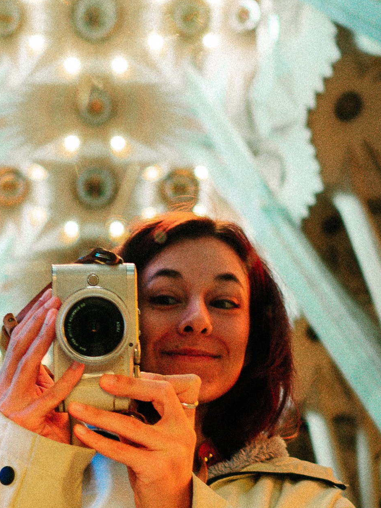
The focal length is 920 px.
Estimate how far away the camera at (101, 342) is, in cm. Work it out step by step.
Edge pixels: (111, 254), (111, 410)
Real size ≈ 12.3 cm
Size in pixels = 410 - 254 = 156 px
Depth = focal length * real size / size in pixels = 920 * 12.3 / 156 = 72.5 cm
